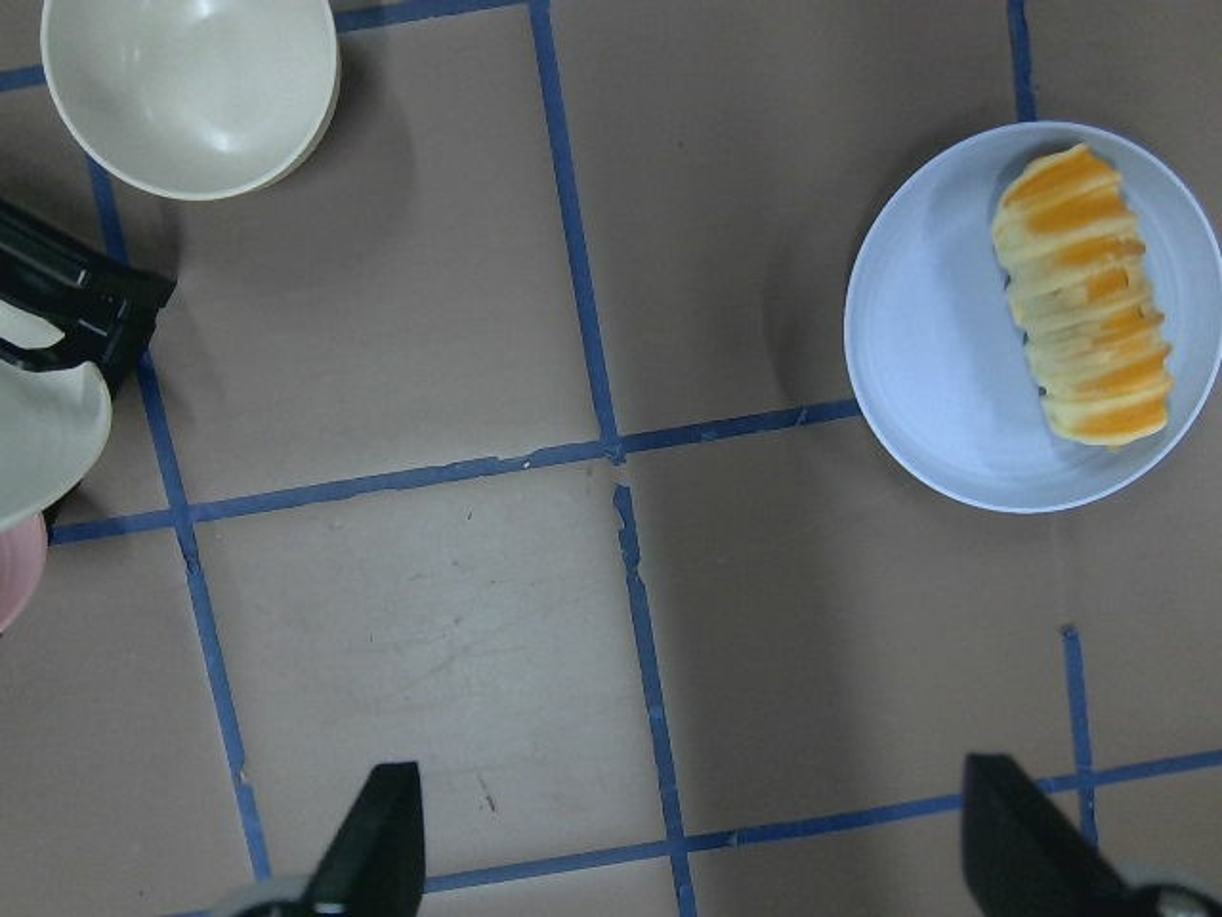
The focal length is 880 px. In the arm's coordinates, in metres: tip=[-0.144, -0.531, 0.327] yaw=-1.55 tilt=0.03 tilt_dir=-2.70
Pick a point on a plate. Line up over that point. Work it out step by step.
Plate: pixel (948, 396)
Where the gripper would land: (632, 487)
Gap right in the picture ≈ 0.173 m
Gap up in the picture ≈ 0.048 m
Picture right, in the arm's axes = (cos(yaw), sin(yaw)) = (cos(-1.55), sin(-1.55)) = (0.021, -1.000)
Picture up, in the arm's axes = (-sin(yaw), cos(yaw)) = (1.000, 0.021)
Move = gap right × picture right + gap up × picture up = 0.173 × (0.021, -1.000) + 0.048 × (1.000, 0.021) = (0.052, -0.172) m
New position = tip + move = (-0.144, -0.531) + (0.052, -0.172) = (-0.092, -0.703) m
Distance to move = √(0.052² + (-0.172)²) = 0.180 m
Lined up before the move (within 0.02 m)? 0.180 ≥ 0.02, so no
